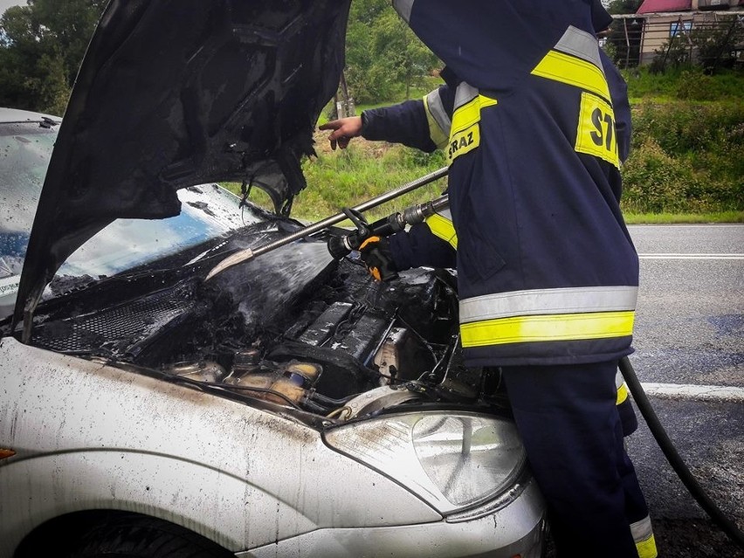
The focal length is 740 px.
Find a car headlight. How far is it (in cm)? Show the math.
Location: (438, 453)
Endpoints: (325, 437), (522, 465)
Size in the image = sqrt((522 - 325)**2 + (465 - 437)**2) = 199 px
Physical size ~ 46.0 cm
Distance from the camera = focal length * physical size / size in the image = 740 * 46.0 / 199 = 171.1 cm
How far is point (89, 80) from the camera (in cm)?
174.3
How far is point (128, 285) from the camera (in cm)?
229.2
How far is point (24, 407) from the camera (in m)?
1.81
